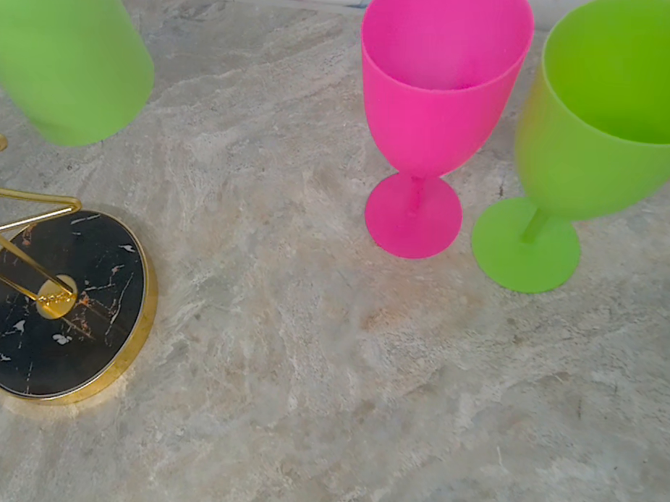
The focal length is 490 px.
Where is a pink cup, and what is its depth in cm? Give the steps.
Position in the image: (448, 19)
Opposite edges: (363, 83), (491, 132)
Span in the image = √((491 - 363)² + (132 - 83)²) = 137 px
Physical span ≈ 7.2 cm
Depth = focal length · physical span / span in the image = 490 · 7.2 / 137 = 25.8 cm
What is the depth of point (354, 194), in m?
0.408
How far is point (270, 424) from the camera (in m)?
0.349
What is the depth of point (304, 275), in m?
0.388
